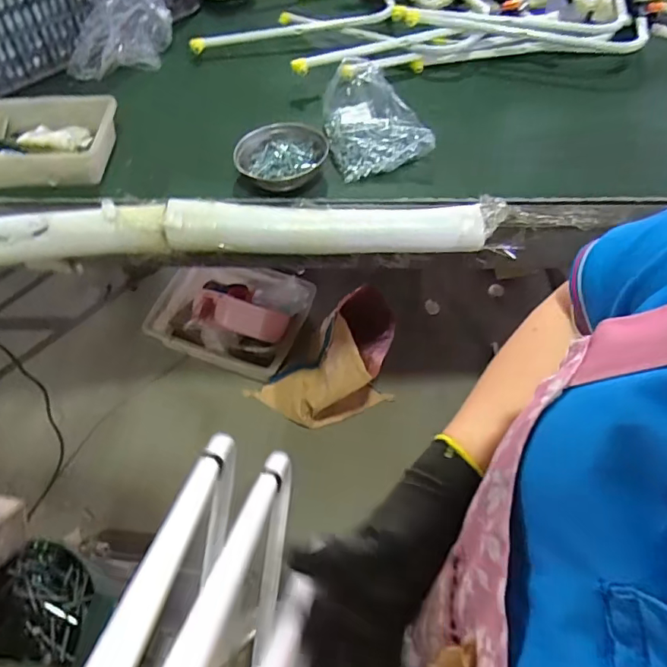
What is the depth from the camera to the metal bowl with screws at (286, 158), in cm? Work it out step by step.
Edge pixels: (232, 157), (327, 157)
Real size parallel to the image plane ~ 15.5 cm
Size in pixels = 327 - 232 = 95 px
Focal length ~ 510 px
Distance from the camera = focal length * real size / size in pixels = 510 * 15.5 / 95 = 83.2 cm
